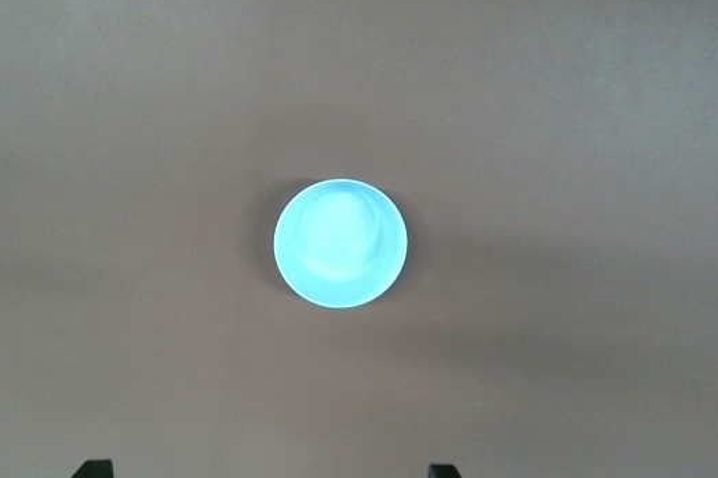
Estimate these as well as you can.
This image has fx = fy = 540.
What depth does the camera see the light blue round plastic bowl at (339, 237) at?
[1] 10.1 in [2] 20.5 in

2

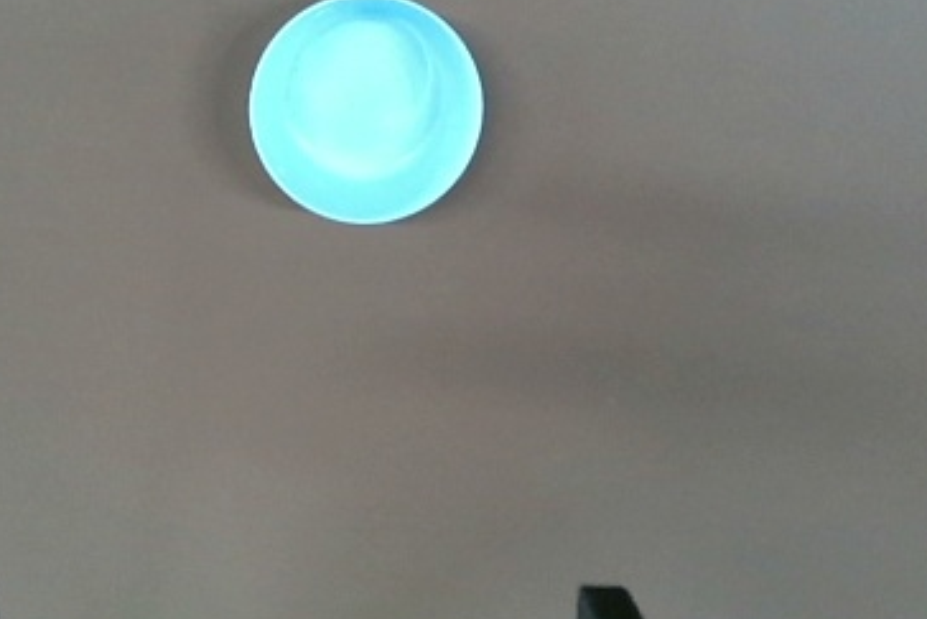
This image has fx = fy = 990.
What depth does the camera see the light blue round plastic bowl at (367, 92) at?
[1] 21.4 in [2] 9.9 in

1

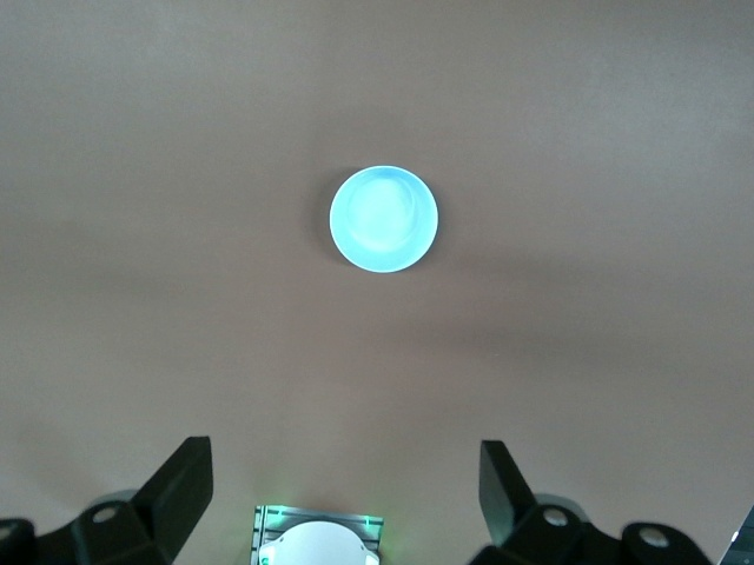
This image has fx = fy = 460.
What depth does the camera see the light blue round plastic bowl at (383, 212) at?
[1] 10.0 in [2] 4.7 in [3] 21.4 in

3

